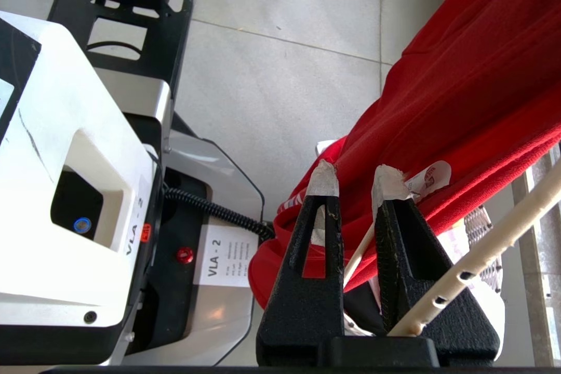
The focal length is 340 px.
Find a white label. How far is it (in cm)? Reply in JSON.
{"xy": [229, 243], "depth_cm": 59.4}
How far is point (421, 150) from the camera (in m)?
0.120
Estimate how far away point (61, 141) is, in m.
0.197
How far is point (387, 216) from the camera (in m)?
0.091
